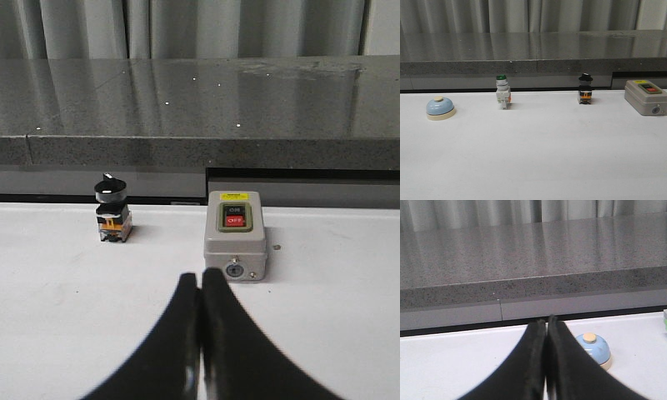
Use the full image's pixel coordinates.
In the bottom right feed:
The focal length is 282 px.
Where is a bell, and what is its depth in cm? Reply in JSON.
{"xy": [595, 350], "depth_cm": 40.0}
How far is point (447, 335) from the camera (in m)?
0.532
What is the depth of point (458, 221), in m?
1.118
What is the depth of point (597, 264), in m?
0.554
